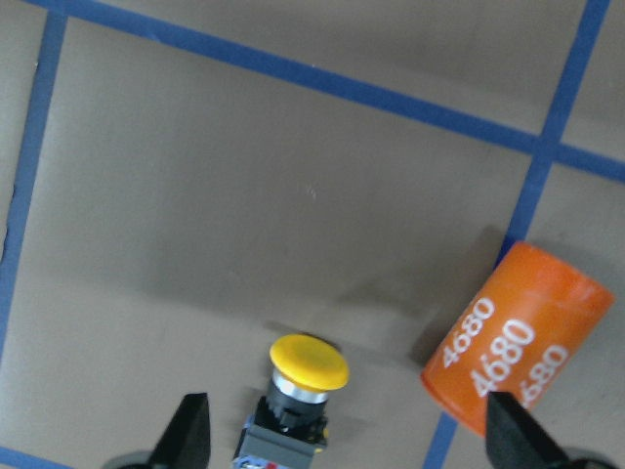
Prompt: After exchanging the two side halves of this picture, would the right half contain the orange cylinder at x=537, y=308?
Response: no

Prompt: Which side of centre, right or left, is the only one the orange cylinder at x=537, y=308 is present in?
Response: right

